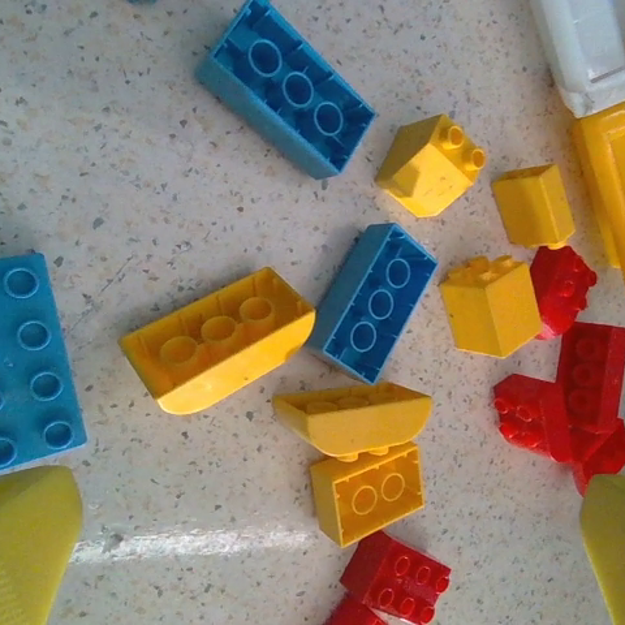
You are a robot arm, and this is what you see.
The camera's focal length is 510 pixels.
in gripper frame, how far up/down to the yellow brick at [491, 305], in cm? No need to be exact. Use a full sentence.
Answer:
In gripper coordinates, the vertical correction needed to align with the yellow brick at [491, 305] is 3 cm down.
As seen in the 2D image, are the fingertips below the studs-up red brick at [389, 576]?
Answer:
No.
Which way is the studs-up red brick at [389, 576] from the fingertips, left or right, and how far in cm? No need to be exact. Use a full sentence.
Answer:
Relative to the jaws, the side-to-side position of the studs-up red brick at [389, 576] is 3 cm to the right.
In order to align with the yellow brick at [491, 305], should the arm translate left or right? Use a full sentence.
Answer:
For alignment with the yellow brick at [491, 305], the direction of travel is right.
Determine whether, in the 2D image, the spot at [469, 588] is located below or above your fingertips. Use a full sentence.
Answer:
In the 2D image, the spot at [469, 588] is below the fingertips.
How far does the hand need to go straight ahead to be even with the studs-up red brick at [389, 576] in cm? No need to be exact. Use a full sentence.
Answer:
The approach depth from the fingertips to the studs-up red brick at [389, 576] is about 9 cm.
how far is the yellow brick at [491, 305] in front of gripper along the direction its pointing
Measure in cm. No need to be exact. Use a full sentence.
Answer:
Along the gripper's pointing direction, the yellow brick at [491, 305] lies ahead of the fingertips by 15 cm.
